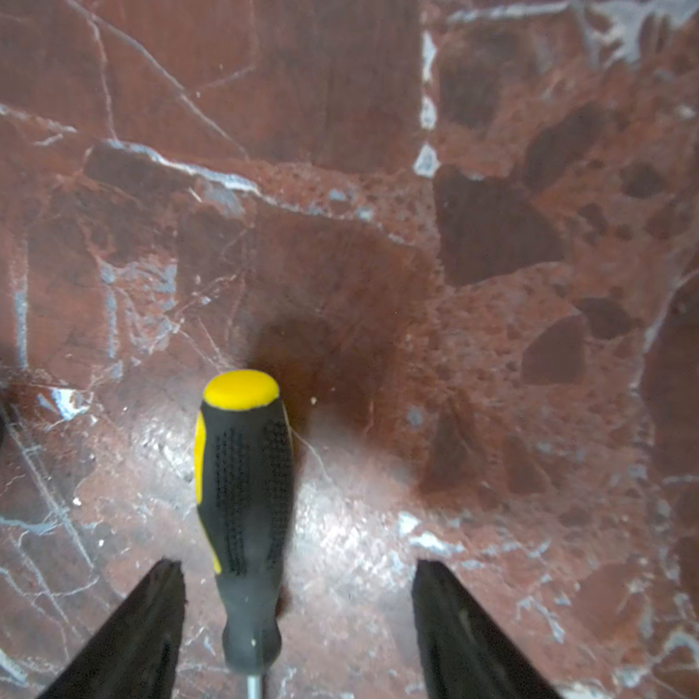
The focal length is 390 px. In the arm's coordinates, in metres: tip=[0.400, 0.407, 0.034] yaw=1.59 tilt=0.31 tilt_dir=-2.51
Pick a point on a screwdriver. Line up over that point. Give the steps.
Screwdriver: pixel (243, 484)
Where the gripper would land: (313, 519)
Gap right in the picture ~ -0.013 m
Gap up in the picture ~ 0.023 m
Picture right, in the arm's axes = (cos(yaw), sin(yaw)) = (cos(1.59), sin(1.59)) = (-0.019, 1.000)
Picture up, in the arm's axes = (-sin(yaw), cos(yaw)) = (-1.000, -0.019)
Move = gap right * picture right + gap up * picture up = -0.013 * (-0.019, 1.000) + 0.023 * (-1.000, -0.019) = (-0.023, -0.013) m
New position = tip + move = (0.400, 0.407) + (-0.023, -0.013) = (0.377, 0.394) m
Length of the move = sqrt((-0.023)**2 + (-0.013)**2) = 0.026 m
Lined up already (within 0.02 m)? 0.026 >= 0.02, so no
